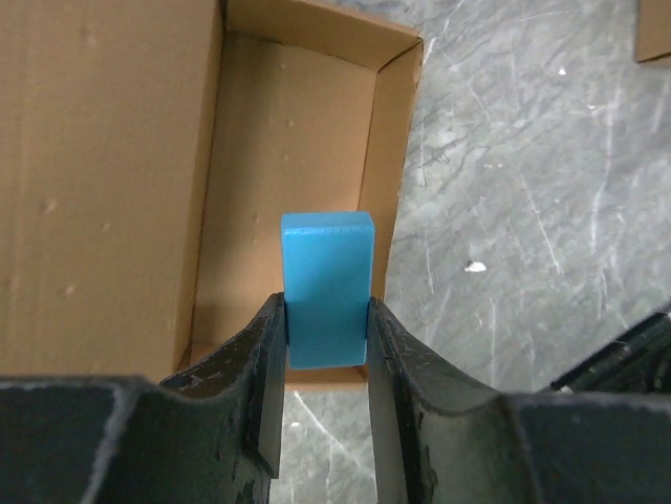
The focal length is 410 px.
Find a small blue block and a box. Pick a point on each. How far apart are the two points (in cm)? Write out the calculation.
Small blue block: at (327, 247), depth ≈ 12.8 cm
Box: at (164, 133), depth ≈ 15.6 cm
Offset across the image ≈ 7.7 cm
Depth offset = 15.6 - 12.8 = 2.8 cm
Total distance = √(offset across the image² + depth offset²) = √(7.7² + 2.8²) = 8.2 cm
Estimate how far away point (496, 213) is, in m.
0.28
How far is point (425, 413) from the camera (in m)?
0.06
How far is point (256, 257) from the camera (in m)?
0.24
